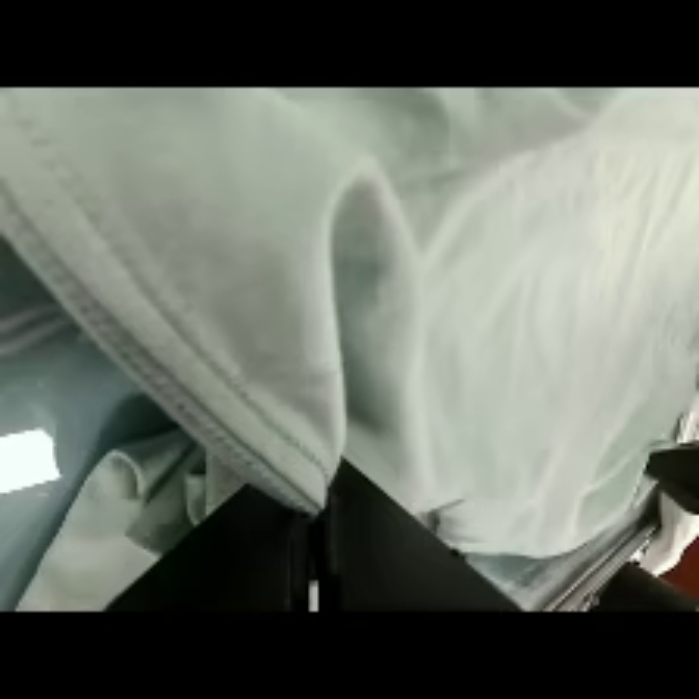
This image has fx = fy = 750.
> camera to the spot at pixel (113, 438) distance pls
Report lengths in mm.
About 172 millimeters
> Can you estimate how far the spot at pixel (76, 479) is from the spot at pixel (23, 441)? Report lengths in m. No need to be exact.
About 0.02 meters
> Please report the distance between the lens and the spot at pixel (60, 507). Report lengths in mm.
About 171 millimeters
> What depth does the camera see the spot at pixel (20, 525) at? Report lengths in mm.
About 165 millimeters
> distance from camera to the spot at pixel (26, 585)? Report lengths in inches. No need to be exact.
About 7 inches
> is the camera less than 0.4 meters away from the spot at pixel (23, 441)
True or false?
True
